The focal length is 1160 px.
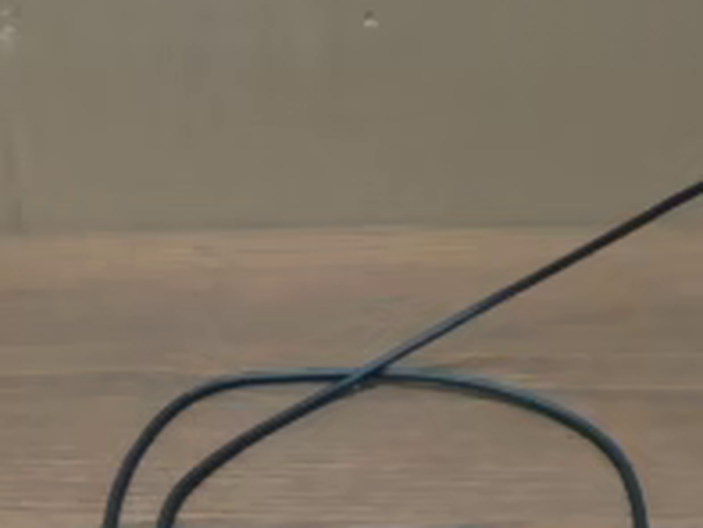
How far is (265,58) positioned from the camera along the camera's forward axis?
606mm

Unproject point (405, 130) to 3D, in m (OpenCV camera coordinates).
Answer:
(0.027, -0.071, 0.622)

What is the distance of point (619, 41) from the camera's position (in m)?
0.602

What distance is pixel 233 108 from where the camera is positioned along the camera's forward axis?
61.7 cm

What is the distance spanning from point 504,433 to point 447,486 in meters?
0.043

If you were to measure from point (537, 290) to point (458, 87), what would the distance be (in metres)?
0.119

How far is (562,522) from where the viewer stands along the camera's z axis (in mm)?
409

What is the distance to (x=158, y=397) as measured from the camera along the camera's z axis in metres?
0.483

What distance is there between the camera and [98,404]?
478mm

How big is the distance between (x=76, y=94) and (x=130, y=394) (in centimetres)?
20.3

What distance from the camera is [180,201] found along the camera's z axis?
638mm

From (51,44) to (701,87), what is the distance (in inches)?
13.34

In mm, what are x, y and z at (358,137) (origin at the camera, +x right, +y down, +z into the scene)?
(2, -68, 624)

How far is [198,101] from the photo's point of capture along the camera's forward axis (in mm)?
615

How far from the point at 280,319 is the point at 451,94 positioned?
159 millimetres

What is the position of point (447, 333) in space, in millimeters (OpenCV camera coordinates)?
(42, 31, 532)

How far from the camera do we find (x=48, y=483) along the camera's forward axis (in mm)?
428
